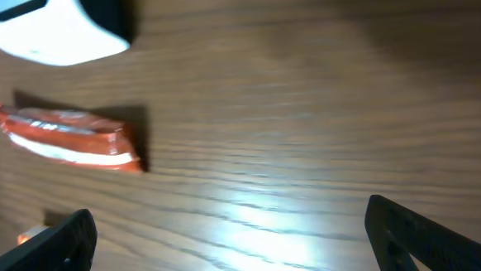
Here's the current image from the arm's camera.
Operator: I want to touch the white barcode scanner. How should I move, in my own frame? (Unit: inches)
Robot: 4.2 inches left, then 2.5 inches up, then 4.1 inches forward
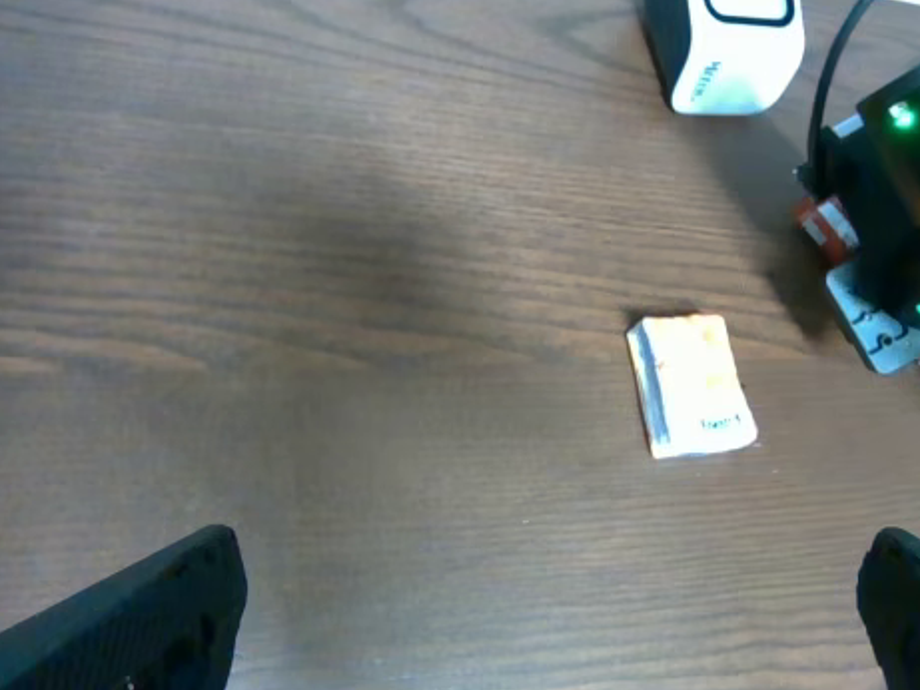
Operator: I want to touch the white barcode scanner. How should I move, in my own frame? (Unit: inches)
Robot: 4.2 inches right, then 2.9 inches up, then 15.1 inches forward
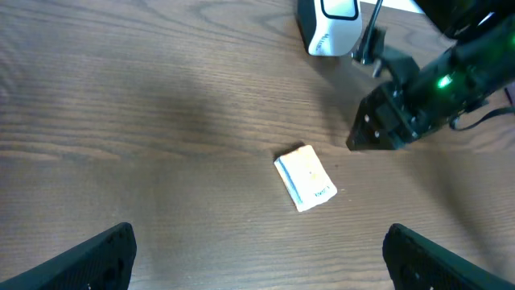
Operator: I want to touch the white barcode scanner. How should I move, in my own frame? (Unit: inches)
Robot: 4.1 inches right, then 2.9 inches up, then 14.9 inches forward
